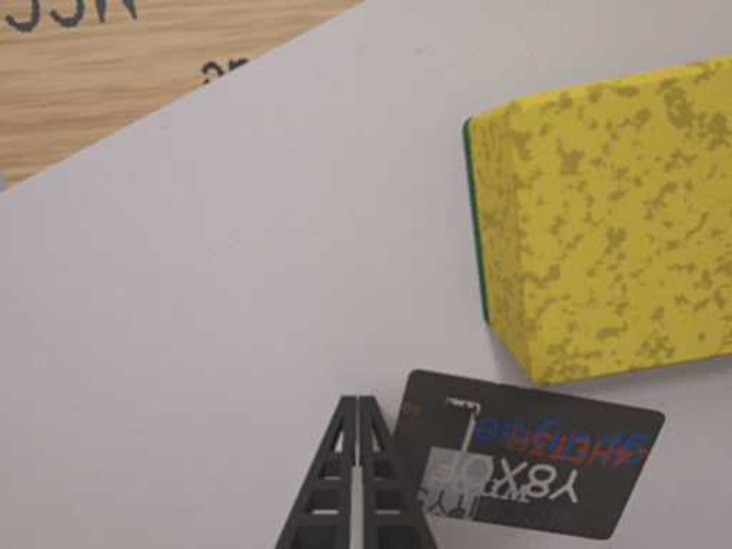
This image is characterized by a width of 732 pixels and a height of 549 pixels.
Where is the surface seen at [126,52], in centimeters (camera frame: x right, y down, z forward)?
(-6.0, -5.6, 10.0)

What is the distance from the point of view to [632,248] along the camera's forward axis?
76 millimetres

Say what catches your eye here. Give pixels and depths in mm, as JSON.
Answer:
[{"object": "card", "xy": [521, 453], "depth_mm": 132}, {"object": "sponge", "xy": [606, 222], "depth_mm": 75}]

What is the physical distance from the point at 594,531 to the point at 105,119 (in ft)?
0.665

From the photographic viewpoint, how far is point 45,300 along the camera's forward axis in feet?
0.383

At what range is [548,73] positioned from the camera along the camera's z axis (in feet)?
0.336

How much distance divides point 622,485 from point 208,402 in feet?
0.466

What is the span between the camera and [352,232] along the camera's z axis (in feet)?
0.369

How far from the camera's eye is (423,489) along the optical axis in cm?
13.6

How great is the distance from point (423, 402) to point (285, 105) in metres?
0.096

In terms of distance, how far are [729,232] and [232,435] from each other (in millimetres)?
139

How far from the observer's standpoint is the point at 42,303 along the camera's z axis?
11.7cm

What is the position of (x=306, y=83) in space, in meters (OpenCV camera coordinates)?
(-0.015, -0.049, 0.102)

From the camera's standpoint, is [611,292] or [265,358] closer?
[611,292]

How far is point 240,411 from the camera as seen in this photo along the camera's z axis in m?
0.128

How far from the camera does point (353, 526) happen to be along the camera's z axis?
0.141m
